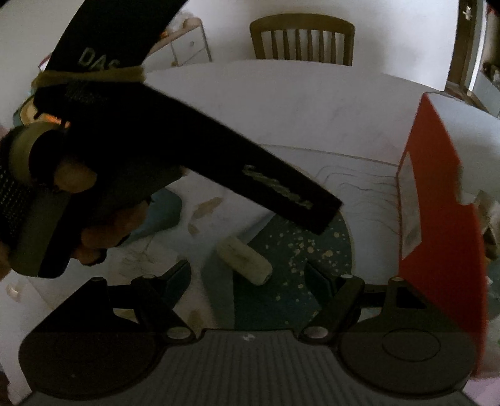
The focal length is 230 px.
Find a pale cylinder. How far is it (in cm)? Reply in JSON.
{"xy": [245, 256], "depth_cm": 18.6}
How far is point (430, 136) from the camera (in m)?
0.122
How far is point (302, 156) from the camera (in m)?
0.241
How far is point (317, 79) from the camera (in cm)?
33.8
